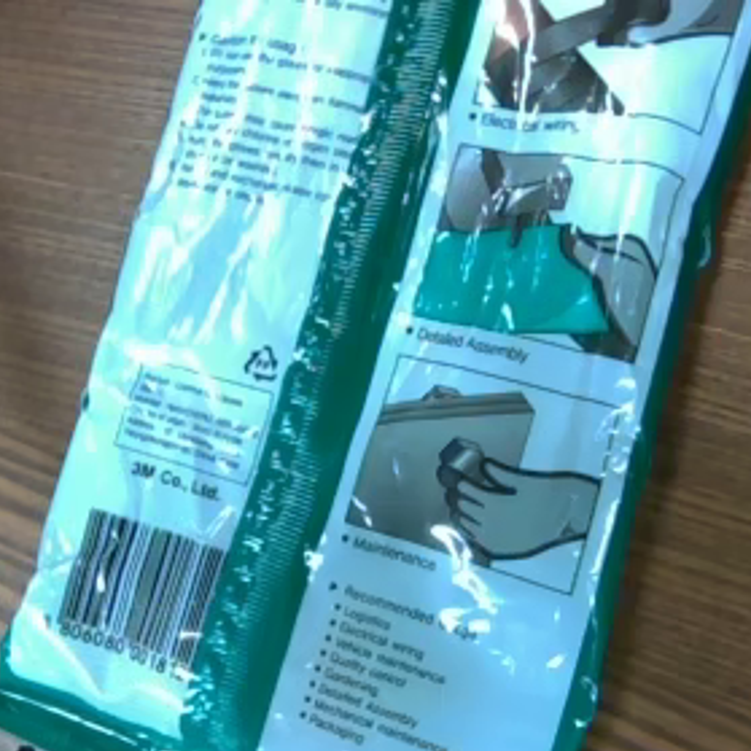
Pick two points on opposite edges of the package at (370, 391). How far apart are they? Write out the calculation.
Physical size ~ 13.0 cm
Edge pixels: (111, 318), (648, 469)
Size in the image = sqrt((648 - 111)**2 + (469 - 318)**2) = 558 px
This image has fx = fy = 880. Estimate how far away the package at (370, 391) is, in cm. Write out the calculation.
Distance = focal length * physical size / size in the image = 880 * 13.0 / 558 = 20.5 cm
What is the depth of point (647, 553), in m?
0.18
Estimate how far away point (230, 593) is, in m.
0.20
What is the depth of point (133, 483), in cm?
20.6
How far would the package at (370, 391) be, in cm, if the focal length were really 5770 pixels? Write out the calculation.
Distance = focal length * physical size / size in the image = 5770 * 13.0 / 558 = 134.4 cm
